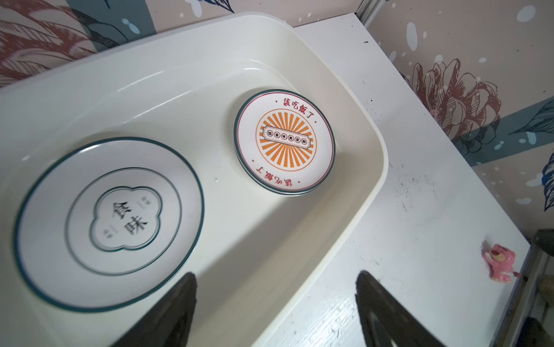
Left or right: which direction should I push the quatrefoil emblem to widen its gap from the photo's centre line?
Left.
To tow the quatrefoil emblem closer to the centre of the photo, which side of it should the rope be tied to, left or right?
Right.
